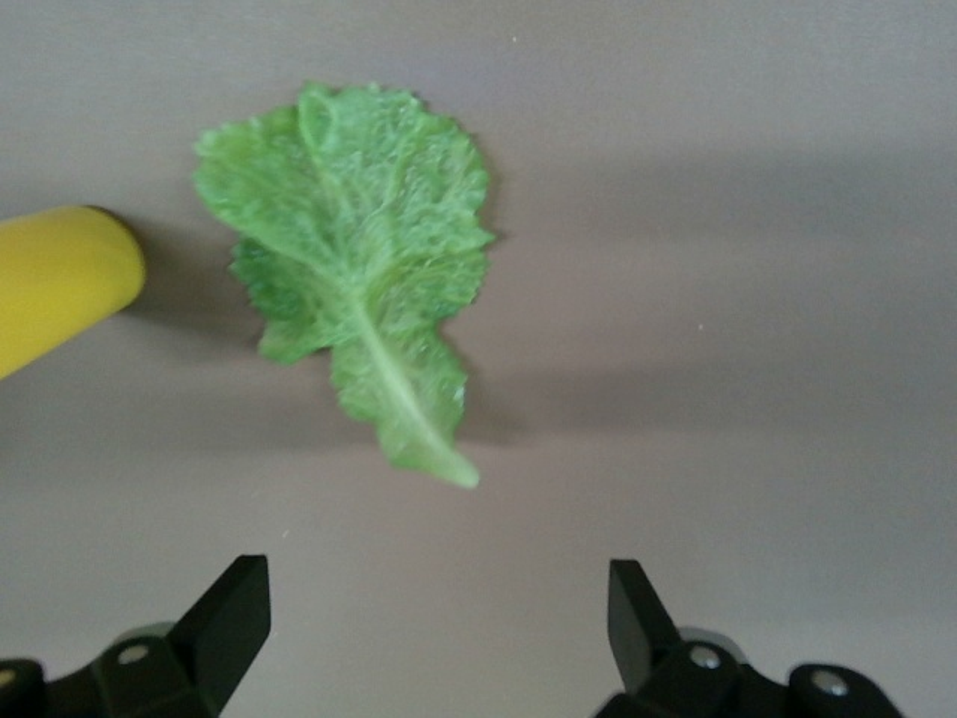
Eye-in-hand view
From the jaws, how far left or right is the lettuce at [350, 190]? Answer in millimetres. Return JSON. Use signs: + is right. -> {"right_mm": -40}
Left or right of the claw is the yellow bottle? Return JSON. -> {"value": "left"}
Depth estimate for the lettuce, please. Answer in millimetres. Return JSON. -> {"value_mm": 225}
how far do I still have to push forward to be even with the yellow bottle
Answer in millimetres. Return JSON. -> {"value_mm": 60}
